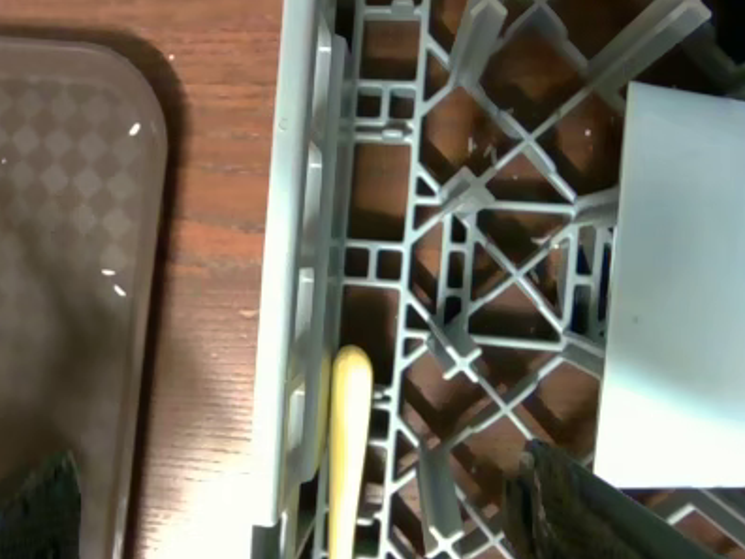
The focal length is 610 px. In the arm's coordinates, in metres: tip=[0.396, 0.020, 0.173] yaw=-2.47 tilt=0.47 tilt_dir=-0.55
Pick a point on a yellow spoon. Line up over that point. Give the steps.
Yellow spoon: at (352, 388)
Going straight down, the gripper lands at: (352, 364)
Offset right in the image ≈ 0.001 m
Offset up in the image ≈ -0.011 m
Image right, in the arm's axes = (cos(yaw), sin(yaw)) = (cos(-2.47), sin(-2.47)) = (-0.783, -0.622)
Image up, in the arm's axes = (-sin(yaw), cos(yaw)) = (0.622, -0.783)
Move = offset right × image right + offset up × image up = 0.001 × (-0.783, -0.622) + (-0.011) × (0.622, -0.783) = (-0.008, 0.008) m
Target = tip + move = (0.396, 0.020) + (-0.008, 0.008) = (0.388, 0.028) m
Distance to move = √((-0.008)² + 0.008²) = 0.011 m
Lined up before moving (within 0.02 m)? 0.011 < 0.02, so yes
